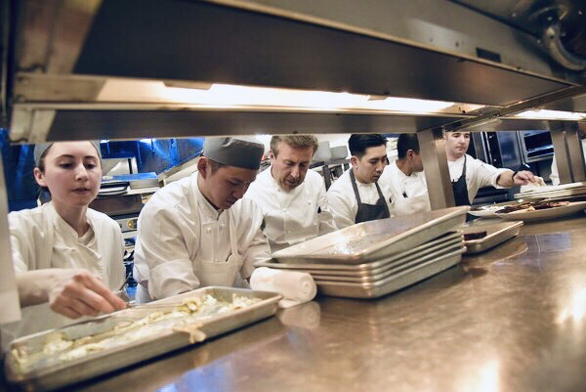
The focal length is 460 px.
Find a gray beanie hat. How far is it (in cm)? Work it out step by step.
Position in the image: (46, 147)
Edges: (34, 152), (99, 147)
Span in the image = √((99 − 34)² + (152 − 147)²) = 65 px
True span ≈ 18.7 cm
Depth = focal length × true span ÷ span in the image = 460 × 18.7 ÷ 65 = 132.3 cm
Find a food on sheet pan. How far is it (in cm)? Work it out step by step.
Position in the image: (132, 329)
Edges: (17, 361), (259, 298)
Span in the image = √((259 − 17)² + (361 − 298)²) = 250 px
True span ≈ 37.6 cm
Depth = focal length × true span ÷ span in the image = 460 × 37.6 ÷ 250 = 69.2 cm
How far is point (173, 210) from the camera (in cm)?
131.2
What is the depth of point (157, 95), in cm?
70.3
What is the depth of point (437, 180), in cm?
129.7
